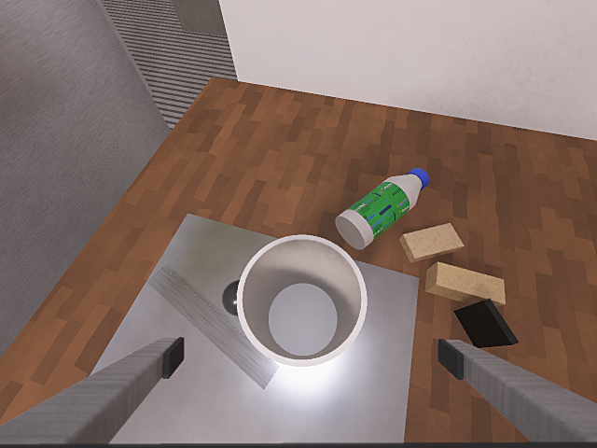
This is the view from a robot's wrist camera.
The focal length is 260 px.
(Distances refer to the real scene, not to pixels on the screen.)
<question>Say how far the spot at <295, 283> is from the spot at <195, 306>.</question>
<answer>11.8 centimetres</answer>
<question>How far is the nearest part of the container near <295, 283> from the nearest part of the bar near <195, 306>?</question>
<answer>1.1 centimetres</answer>
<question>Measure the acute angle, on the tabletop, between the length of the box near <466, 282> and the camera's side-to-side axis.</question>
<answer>18°</answer>
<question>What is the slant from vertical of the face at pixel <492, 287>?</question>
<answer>90°</answer>
